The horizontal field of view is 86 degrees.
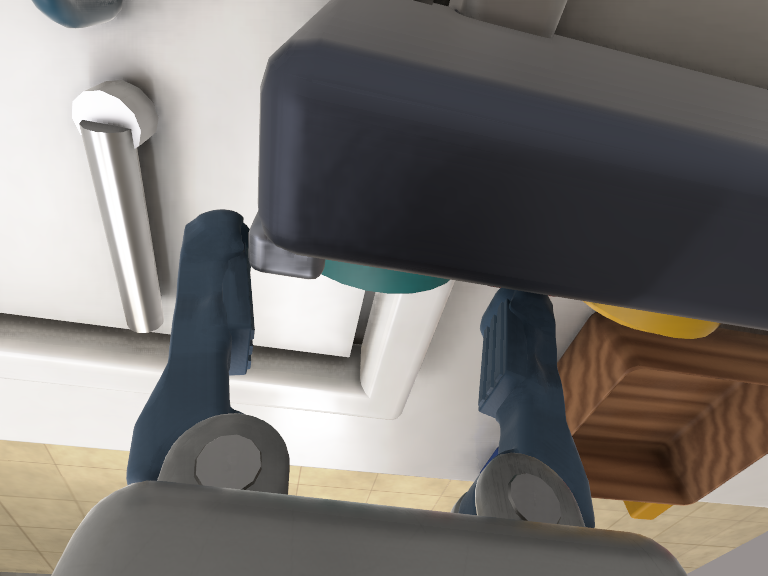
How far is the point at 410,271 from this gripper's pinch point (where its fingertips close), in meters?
0.048

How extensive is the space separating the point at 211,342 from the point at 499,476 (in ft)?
0.190

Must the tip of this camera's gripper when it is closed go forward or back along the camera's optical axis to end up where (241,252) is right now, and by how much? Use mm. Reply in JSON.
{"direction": "back", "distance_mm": 23}

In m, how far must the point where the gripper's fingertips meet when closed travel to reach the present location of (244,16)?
0.133

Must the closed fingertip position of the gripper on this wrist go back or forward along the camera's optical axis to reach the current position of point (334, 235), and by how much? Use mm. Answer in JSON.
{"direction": "back", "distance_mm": 56}

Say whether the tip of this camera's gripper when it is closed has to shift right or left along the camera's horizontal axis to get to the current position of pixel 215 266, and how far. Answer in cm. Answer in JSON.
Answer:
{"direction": "left", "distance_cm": 3.6}

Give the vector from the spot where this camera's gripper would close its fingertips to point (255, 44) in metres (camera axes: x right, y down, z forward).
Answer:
(-0.054, -0.102, 0.056)

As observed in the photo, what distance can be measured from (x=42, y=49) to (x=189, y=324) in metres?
0.184

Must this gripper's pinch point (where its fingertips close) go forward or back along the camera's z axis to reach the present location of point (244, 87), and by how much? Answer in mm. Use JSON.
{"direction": "forward", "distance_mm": 67}

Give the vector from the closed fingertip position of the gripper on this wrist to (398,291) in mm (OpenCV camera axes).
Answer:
(7, 5, 11)

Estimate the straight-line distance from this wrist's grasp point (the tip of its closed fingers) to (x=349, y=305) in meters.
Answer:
0.153

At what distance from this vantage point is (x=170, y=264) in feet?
0.821

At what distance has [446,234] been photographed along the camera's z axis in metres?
0.067

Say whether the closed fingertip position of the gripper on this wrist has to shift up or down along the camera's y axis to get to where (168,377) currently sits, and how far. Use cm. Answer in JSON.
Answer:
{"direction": "down", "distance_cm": 1.9}

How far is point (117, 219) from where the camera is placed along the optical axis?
199mm

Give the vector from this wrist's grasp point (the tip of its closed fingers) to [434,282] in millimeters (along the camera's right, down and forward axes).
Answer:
(19, 2, 16)

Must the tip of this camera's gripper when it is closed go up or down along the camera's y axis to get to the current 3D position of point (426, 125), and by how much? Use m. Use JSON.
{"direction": "up", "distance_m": 0.018}

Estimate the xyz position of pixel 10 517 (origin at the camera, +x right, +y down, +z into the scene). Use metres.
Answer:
(-2.180, 1.339, 2.408)

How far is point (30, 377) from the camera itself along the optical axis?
11.11 inches

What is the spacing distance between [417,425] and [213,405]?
372 millimetres
